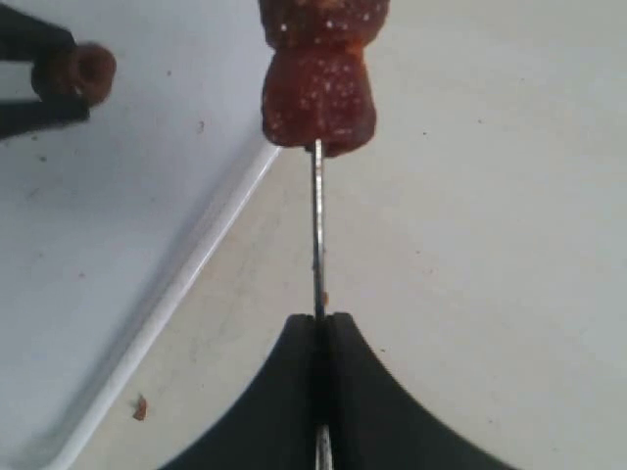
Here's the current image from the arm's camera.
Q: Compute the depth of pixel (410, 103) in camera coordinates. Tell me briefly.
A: 195 millimeters.
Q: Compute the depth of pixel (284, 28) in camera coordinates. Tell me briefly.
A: 99 millimeters.
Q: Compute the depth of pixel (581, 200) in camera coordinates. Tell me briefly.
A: 173 millimeters.
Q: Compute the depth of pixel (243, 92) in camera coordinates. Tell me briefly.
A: 215 millimeters.
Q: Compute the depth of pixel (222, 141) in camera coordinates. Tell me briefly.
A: 214 millimeters.
